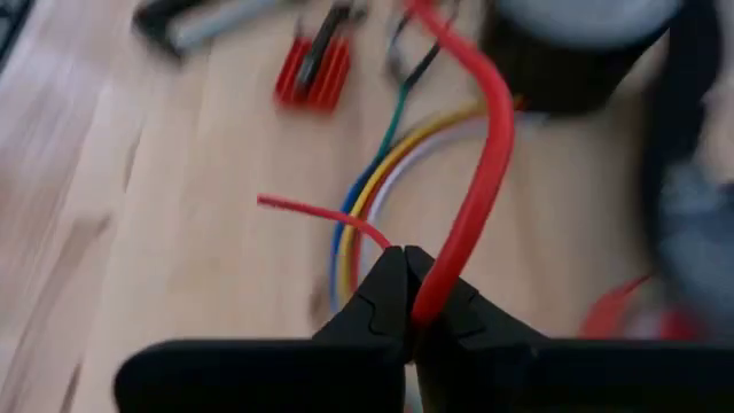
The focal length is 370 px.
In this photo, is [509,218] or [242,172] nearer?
[509,218]

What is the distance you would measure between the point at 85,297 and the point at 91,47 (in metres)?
0.23

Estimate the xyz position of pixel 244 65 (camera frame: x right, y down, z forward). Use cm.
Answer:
(-9.9, -11.2, 30.2)

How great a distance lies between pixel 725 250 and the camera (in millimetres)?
150

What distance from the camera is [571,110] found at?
24.9 centimetres

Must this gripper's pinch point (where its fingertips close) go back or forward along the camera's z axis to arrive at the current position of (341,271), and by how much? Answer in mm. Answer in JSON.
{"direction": "forward", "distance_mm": 110}

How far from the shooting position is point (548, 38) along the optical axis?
20.3 cm

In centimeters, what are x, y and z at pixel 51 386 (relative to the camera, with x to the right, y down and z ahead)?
(-18.0, 10.4, 21.1)

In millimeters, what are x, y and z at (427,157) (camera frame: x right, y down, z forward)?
(42, -31, 254)

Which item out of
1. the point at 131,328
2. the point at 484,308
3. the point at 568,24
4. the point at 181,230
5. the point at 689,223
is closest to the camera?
the point at 484,308

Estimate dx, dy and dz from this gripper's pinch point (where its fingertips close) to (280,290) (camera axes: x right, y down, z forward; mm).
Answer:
(-62, 34, 115)

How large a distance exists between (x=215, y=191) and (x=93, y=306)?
10.1 centimetres

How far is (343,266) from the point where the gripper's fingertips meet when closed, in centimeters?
11.5

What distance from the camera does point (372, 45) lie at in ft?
0.99

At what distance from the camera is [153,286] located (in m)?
0.23

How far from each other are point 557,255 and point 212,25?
0.32 meters

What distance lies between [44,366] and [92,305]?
39mm

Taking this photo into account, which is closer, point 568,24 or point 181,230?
point 568,24

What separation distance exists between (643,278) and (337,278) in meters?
0.17

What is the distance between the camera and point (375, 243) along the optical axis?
9.08 inches

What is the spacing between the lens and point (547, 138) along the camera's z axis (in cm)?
25.4

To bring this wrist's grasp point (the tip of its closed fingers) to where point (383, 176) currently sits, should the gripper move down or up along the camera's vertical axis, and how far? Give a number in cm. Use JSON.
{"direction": "up", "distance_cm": 3.7}

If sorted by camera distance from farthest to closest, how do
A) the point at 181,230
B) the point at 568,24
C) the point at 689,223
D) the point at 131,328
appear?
the point at 181,230 → the point at 131,328 → the point at 568,24 → the point at 689,223

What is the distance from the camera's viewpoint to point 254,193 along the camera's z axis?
253mm

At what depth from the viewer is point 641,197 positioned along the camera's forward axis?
0.17 m

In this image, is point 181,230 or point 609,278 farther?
point 181,230

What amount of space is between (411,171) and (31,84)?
1.077 ft
